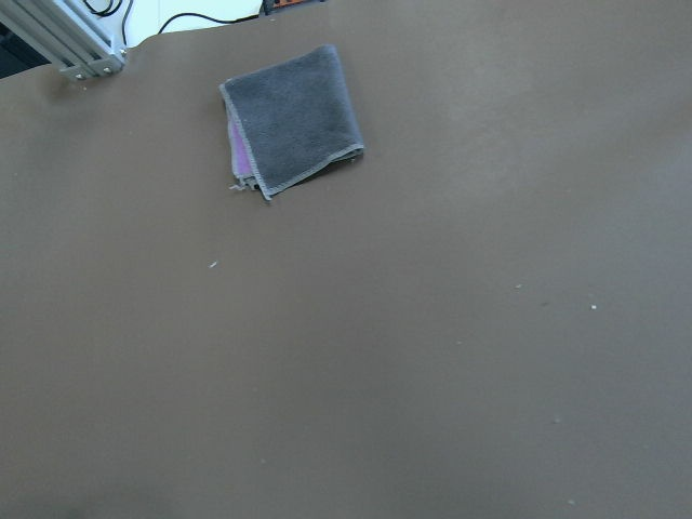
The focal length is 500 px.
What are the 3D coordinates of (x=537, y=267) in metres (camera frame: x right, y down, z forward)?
(0.163, 0.008, 0.428)

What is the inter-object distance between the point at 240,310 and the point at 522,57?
0.358 meters

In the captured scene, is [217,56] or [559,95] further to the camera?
[217,56]

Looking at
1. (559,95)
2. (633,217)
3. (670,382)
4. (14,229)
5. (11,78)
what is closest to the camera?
(670,382)

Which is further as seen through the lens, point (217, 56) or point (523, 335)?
point (217, 56)

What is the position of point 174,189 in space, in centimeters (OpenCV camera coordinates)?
(-17.6, -7.0, 51.0)

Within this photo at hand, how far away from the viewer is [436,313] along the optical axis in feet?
1.427

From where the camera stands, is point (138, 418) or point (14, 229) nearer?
point (138, 418)

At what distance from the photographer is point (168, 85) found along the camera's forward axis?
0.540 meters

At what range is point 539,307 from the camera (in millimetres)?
420

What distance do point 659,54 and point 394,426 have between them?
0.406m

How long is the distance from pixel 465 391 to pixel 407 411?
0.051 meters

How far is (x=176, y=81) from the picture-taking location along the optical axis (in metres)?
0.539

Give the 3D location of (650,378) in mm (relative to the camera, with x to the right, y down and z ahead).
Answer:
(239, 95, 393)

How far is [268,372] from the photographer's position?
1.481 ft

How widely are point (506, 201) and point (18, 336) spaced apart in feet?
1.631

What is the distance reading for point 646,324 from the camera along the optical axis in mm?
402

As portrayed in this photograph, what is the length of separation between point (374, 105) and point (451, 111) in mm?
75

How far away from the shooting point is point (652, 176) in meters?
0.427

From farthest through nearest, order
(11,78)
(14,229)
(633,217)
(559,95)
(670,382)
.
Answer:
(11,78) > (14,229) > (559,95) > (633,217) > (670,382)

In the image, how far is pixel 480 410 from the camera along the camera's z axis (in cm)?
41.1

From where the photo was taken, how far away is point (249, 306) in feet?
1.536

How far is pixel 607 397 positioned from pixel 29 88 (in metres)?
0.674
